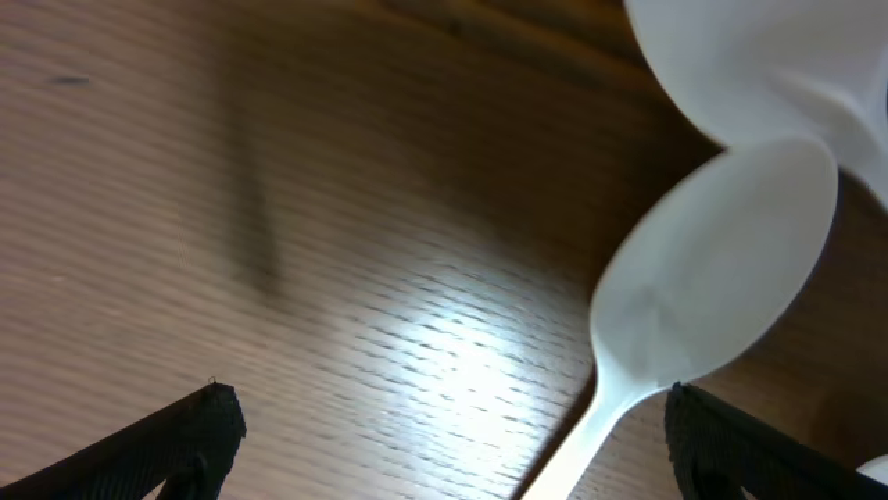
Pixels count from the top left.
Looking down the gripper's axis, the fingertips are behind the white spoon at (x=711, y=265) by 0.7 inches.
Measured from the fingertips, the white plastic utensil at (x=769, y=67) is 3.8 inches away.
On the wrist cam picture, the white spoon at (x=711, y=265) is away from where the fingers aim, vertically, by 1.0 inches up.
Lining my fingers up with the white spoon at (x=711, y=265) takes a sideways move of 2.4 inches right.
